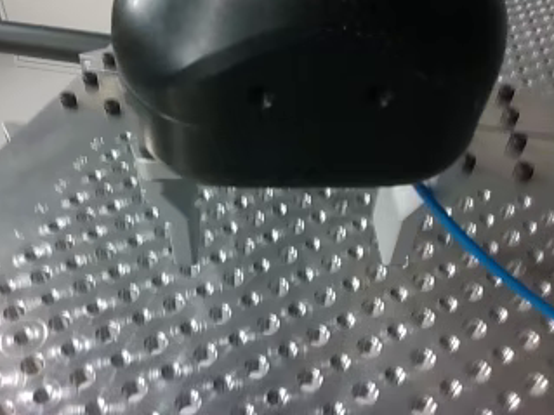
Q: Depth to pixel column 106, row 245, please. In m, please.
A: 0.24 m
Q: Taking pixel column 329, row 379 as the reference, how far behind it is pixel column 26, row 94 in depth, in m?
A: 1.46 m
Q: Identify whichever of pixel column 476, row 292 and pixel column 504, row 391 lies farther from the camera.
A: pixel column 476, row 292
